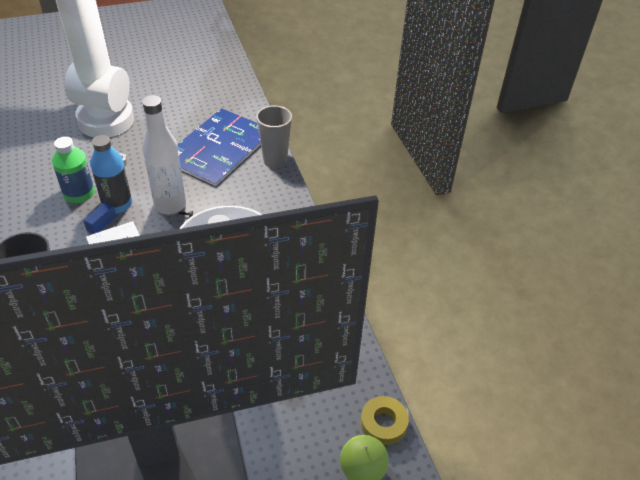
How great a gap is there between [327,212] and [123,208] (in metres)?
0.718

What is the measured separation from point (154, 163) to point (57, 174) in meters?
0.199

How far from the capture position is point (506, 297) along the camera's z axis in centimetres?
230.8

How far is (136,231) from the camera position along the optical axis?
3.917 feet

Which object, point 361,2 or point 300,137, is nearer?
point 300,137

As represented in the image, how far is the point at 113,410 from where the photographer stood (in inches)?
31.02

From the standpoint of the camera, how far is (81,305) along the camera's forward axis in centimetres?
64.8

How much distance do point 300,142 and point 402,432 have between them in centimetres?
201.5

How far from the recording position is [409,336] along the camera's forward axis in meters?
2.186

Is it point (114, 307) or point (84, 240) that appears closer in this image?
point (114, 307)

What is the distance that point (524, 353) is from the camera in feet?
7.067

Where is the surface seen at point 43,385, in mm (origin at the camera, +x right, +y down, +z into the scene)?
(-291, 153, 720)

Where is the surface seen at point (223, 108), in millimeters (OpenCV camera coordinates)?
(-211, -288, 1495)

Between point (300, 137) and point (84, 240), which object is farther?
point (300, 137)

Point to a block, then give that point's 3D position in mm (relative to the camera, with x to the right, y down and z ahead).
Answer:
[99, 218], at (-392, -38, 1215)

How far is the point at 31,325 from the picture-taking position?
64.9 cm

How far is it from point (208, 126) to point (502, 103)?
6.240ft

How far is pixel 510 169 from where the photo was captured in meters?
2.765
